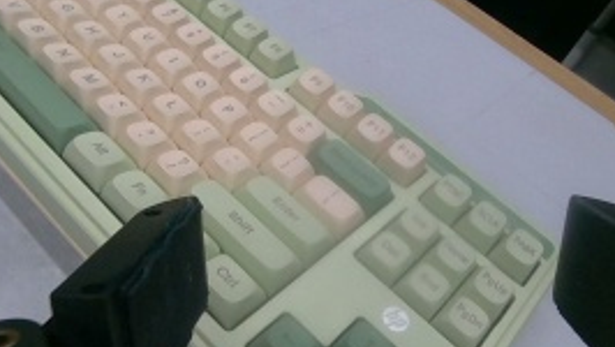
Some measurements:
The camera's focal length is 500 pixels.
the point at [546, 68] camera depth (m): 0.472
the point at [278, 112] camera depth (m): 0.226
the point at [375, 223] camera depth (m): 0.206
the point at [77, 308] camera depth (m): 0.067
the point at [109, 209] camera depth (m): 0.184
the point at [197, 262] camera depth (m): 0.098
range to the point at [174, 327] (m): 0.086
